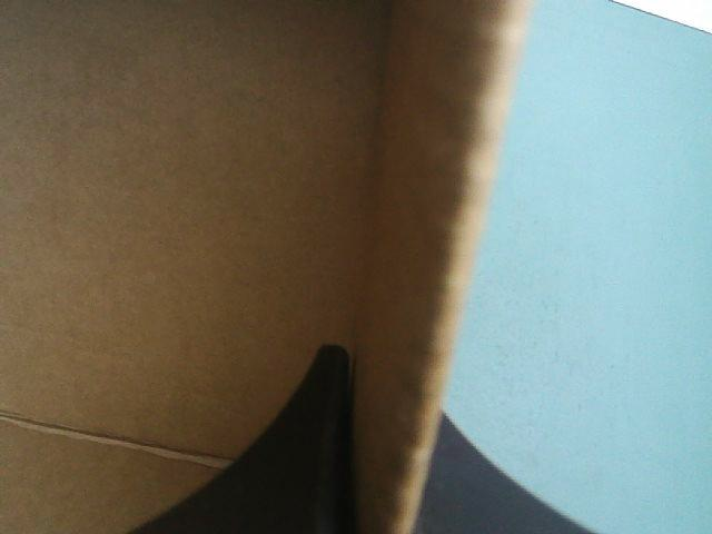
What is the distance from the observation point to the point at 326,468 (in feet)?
0.242

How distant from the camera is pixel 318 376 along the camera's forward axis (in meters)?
0.101

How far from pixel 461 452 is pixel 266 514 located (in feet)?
0.100

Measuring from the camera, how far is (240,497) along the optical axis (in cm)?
6.6

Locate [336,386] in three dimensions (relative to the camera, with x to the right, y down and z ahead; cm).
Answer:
(-0.3, 2.6, 9.8)

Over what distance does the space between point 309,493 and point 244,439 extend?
0.443 ft

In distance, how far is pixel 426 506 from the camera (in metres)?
0.064

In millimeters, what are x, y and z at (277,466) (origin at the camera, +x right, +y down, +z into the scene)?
(-10, 30, 74)

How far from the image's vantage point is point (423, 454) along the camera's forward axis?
77 mm

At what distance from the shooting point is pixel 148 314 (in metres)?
0.180

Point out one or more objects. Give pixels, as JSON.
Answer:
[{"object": "cover", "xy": [423, 223]}]

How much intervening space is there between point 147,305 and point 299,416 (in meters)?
0.109

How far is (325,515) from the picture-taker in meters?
0.063

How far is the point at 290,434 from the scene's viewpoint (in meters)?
0.083
